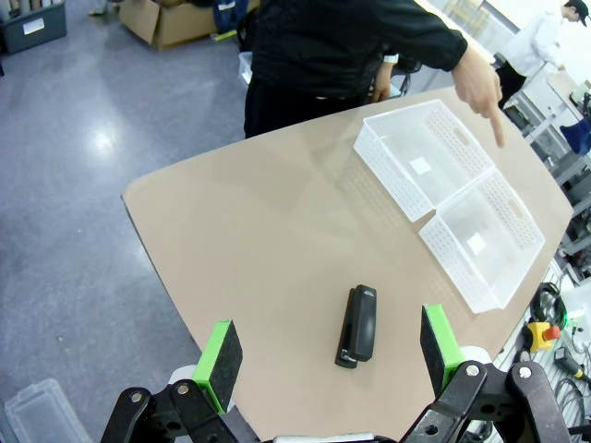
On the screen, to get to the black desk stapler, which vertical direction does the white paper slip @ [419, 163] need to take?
down
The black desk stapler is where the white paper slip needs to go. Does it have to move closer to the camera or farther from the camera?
closer
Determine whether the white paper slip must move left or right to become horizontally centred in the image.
left
